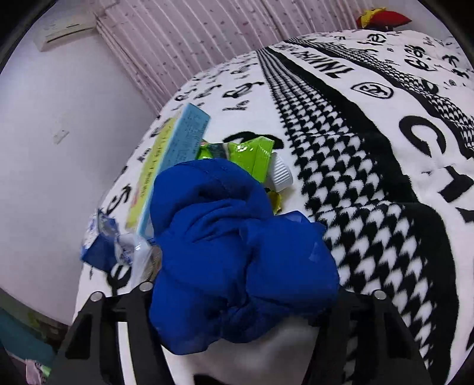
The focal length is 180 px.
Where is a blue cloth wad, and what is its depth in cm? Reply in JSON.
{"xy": [237, 255], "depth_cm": 7.2}
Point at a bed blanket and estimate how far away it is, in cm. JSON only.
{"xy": [370, 166], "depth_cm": 12.3}
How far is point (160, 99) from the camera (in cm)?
185.1
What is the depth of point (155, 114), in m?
1.96
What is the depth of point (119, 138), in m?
1.44
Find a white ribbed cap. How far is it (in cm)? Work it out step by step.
Location: (280, 173)
Opposite edges: (277, 192), (283, 159)
Size in pixels = sqrt((283 - 277)**2 + (192 - 159)**2) = 34 px
Actual size ~ 2.7 cm
Depth = focal length * actual size / size in pixels = 180 * 2.7 / 34 = 14.3 cm
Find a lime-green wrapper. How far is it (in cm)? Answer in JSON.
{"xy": [249, 154], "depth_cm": 13.1}
